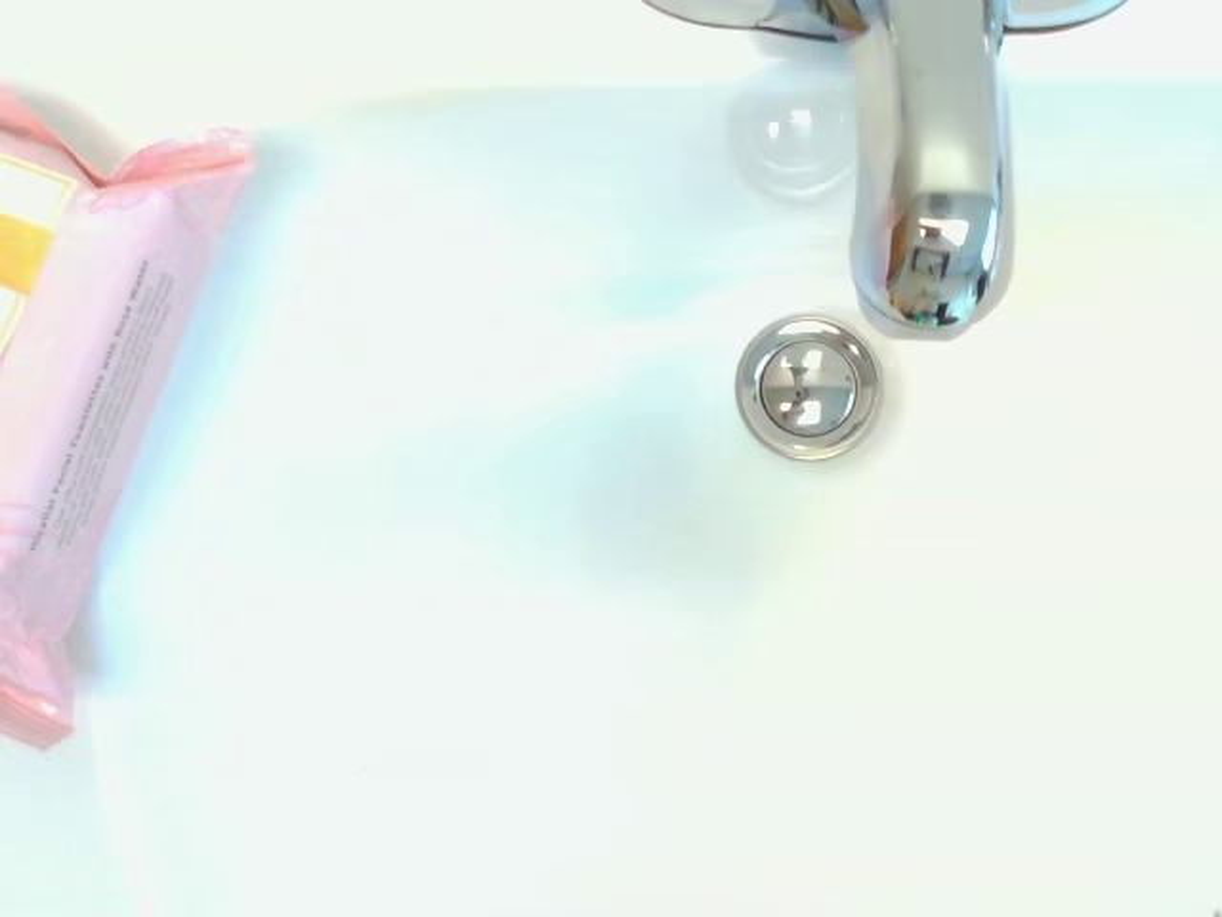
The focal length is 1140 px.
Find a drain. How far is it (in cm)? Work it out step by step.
Position in the image: (808, 373)
Edges: (808, 318), (808, 459)
Span in the image = 459 - 318 = 141 px
True span ~ 4.7 cm
Depth = focal length * true span / span in the image = 1140 * 4.7 / 141 = 38.0 cm
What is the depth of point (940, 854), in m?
0.369
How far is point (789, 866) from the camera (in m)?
0.371
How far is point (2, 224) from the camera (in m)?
0.354
